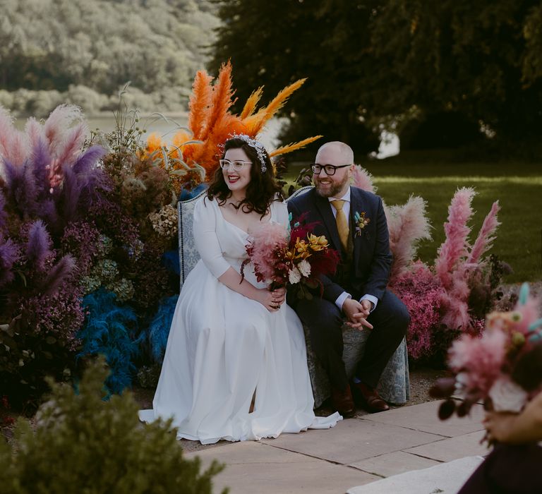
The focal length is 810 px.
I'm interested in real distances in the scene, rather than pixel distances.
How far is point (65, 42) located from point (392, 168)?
100 ft

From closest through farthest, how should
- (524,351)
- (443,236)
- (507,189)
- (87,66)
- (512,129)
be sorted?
1. (524,351)
2. (443,236)
3. (507,189)
4. (512,129)
5. (87,66)

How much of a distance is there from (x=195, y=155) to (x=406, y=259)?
1.62 m

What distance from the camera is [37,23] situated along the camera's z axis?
1849 inches

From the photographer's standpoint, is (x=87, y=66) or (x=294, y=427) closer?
(x=294, y=427)

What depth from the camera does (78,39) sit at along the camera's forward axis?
44.4 meters

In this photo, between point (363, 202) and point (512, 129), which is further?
point (512, 129)

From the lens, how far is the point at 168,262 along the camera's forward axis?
211 inches

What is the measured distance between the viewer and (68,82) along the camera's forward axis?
39.7m

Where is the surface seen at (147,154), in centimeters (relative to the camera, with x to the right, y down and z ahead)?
(-85, -64, 559)

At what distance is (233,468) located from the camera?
370 centimetres

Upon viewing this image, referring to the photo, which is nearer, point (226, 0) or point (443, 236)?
point (443, 236)

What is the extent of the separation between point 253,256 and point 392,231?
1.34 meters

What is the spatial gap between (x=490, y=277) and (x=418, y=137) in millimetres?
18644

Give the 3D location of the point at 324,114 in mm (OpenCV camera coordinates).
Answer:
(1618, -3965, 24328)

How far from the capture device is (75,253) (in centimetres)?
495

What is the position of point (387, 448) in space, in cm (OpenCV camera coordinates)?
(57, 99, 400)

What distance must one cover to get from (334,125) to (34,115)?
20258 millimetres

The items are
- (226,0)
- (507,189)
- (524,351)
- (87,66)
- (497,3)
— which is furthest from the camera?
(87,66)

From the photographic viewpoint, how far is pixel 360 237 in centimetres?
498

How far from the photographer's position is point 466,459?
141 inches

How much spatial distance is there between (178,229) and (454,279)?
6.39ft

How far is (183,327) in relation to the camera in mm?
4668
